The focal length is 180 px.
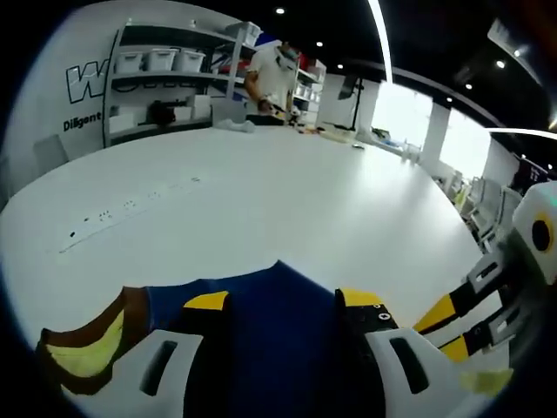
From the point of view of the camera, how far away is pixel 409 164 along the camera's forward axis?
1.06 m

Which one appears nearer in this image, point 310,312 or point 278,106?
point 310,312

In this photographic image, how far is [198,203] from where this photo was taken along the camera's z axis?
23.0 centimetres

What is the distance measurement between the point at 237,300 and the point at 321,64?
228.88 inches

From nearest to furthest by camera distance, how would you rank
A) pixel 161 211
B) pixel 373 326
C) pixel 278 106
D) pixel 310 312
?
pixel 373 326 < pixel 310 312 < pixel 161 211 < pixel 278 106

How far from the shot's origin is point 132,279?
110 mm

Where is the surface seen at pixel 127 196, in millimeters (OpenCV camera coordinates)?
(-241, -19, 211)

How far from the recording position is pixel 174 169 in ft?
1.05

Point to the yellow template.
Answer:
[83, 353]

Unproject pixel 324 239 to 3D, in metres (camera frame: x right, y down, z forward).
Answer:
(0.048, 0.036, 0.206)

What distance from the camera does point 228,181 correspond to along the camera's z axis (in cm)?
30.2

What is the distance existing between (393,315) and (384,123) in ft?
18.78

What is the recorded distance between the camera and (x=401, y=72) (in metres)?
3.12

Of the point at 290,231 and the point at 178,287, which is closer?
the point at 178,287

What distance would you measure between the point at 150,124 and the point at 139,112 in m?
0.36

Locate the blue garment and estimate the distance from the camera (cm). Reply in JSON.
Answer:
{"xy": [278, 331], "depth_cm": 10.2}

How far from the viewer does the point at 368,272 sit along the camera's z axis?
16.7 cm

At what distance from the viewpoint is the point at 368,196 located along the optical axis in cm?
34.8

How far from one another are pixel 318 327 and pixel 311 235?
0.12m

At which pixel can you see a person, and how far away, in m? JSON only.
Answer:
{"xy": [274, 78], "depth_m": 1.162}
